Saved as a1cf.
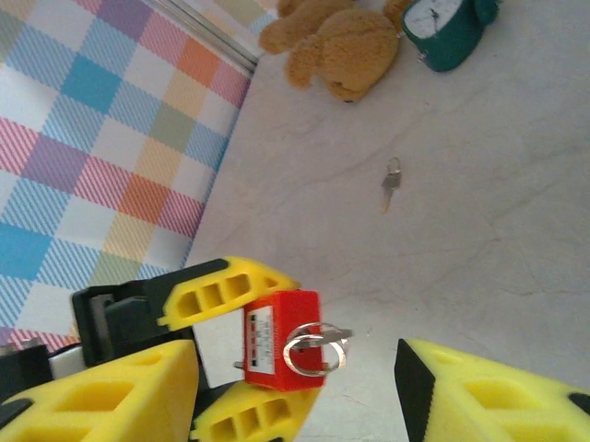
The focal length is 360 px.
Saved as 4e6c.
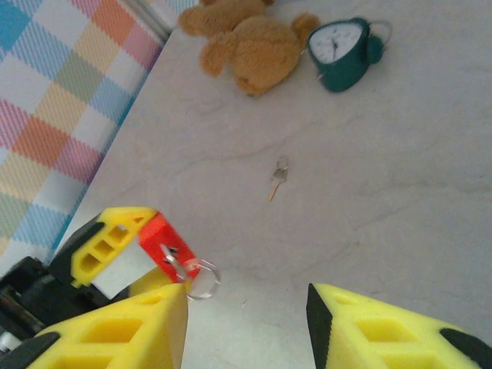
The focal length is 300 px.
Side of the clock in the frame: right.
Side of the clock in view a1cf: right.
